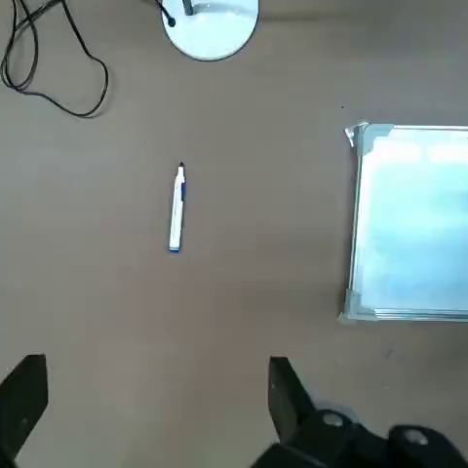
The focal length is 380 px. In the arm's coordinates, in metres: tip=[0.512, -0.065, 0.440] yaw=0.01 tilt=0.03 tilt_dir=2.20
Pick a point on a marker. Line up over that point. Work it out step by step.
Marker: pixel (176, 209)
Spot straight below the gripper: (184, 243)
Offset right in the image ≈ -0.011 m
Offset up in the image ≈ 0.054 m
Image right, in the arm's axes = (cos(yaw), sin(yaw)) = (cos(0.01), sin(0.01)) = (1.000, 0.010)
Image up, in the arm's axes = (-sin(yaw), cos(yaw)) = (-0.010, 1.000)
Move = offset right * image right + offset up * image up = -0.011 * (1.000, 0.010) + 0.054 * (-0.010, 1.000) = (-0.012, 0.054) m
Goal = tip + move = (0.512, -0.065) + (-0.012, 0.054) = (0.500, -0.011) m
Distance to move = sqrt((-0.012)^2 + 0.054^2) = 0.055 m
Lined up already (within 0.02 m)? 0.055 >= 0.02, so no
